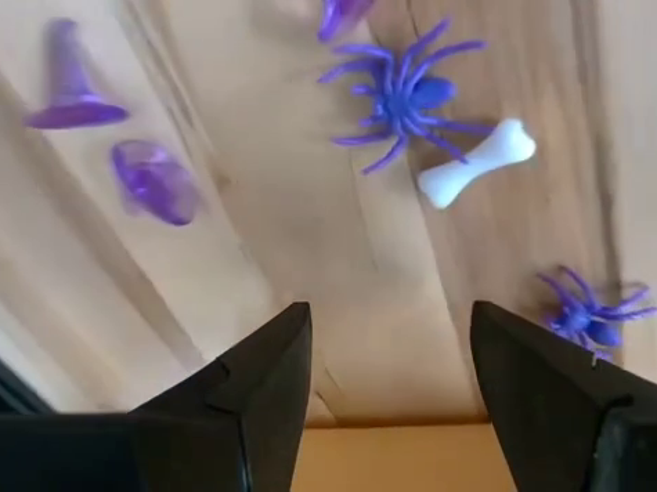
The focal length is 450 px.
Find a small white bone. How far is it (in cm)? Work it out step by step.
Pixel: (475, 161)
Opposite edges: (426, 196), (526, 133)
Apparent span = sqrt((526 - 426)**2 + (196 - 133)**2) = 118 px
Real span ~ 2.5 cm
Depth = focal length * real span / apparent span = 450 * 2.5 / 118 = 9.5 cm
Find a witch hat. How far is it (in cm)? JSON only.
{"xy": [72, 94], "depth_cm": 10.5}
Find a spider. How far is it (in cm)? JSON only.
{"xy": [405, 89], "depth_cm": 9.1}
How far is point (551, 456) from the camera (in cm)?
7.1
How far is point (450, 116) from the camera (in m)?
0.09
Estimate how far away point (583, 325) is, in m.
0.12
